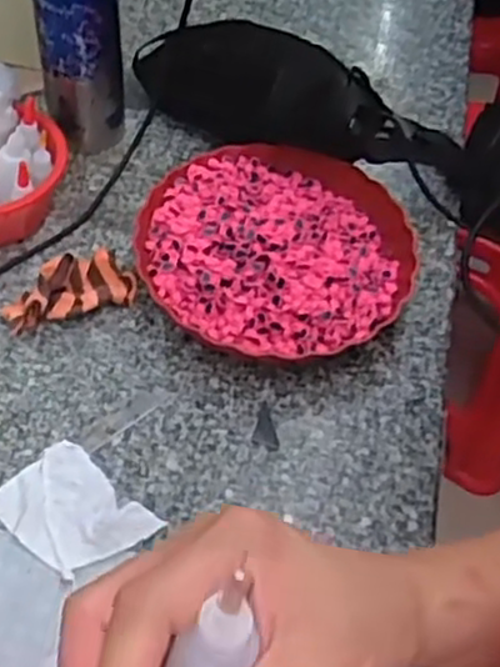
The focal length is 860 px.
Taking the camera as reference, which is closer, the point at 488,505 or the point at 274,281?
the point at 274,281

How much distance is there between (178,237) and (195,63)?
235 mm

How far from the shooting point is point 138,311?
30.36 inches

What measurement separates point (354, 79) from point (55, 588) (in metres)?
0.530

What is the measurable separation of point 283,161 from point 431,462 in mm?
320

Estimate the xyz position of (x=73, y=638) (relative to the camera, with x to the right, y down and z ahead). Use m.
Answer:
(-0.054, 0.092, 0.263)

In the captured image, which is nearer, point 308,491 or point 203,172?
point 308,491

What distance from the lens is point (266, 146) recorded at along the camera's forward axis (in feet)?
2.742

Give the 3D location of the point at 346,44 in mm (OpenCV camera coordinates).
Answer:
(115, -347, 1027)

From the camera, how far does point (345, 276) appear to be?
2.502 feet

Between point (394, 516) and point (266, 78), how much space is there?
43.6 centimetres

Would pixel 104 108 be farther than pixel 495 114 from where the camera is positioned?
No

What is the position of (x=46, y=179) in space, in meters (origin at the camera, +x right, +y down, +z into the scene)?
(-0.194, -0.147, 0.802)

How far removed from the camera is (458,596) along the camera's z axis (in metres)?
0.305

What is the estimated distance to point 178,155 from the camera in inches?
35.19

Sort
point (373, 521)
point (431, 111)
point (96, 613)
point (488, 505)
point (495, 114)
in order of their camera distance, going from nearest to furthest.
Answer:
point (96, 613) → point (373, 521) → point (431, 111) → point (495, 114) → point (488, 505)

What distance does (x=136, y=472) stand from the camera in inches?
26.85

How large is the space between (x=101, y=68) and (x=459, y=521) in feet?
3.502

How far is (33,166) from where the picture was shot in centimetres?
78.9

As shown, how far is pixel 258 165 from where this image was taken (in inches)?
32.92

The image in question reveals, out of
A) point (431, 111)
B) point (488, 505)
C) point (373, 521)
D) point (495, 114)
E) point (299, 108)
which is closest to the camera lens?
point (373, 521)

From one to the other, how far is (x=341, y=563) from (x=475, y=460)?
1235 mm

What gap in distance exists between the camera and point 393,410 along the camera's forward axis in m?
0.738
